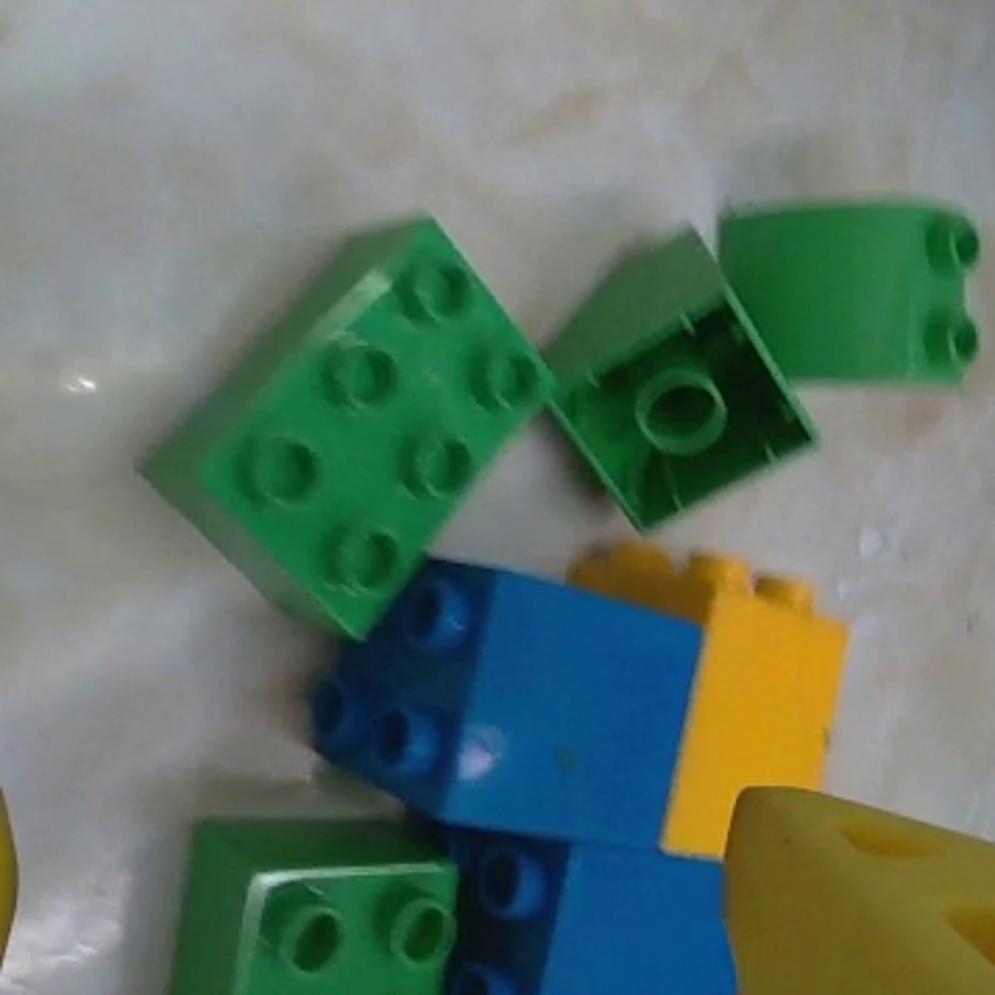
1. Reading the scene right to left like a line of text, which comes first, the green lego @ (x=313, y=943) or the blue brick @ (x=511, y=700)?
the blue brick
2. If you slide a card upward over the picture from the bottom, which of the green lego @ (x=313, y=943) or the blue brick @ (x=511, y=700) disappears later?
the blue brick
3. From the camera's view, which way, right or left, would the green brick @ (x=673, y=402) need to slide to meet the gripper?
left
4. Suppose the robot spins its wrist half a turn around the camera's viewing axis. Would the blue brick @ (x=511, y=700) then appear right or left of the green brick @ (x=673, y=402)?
right
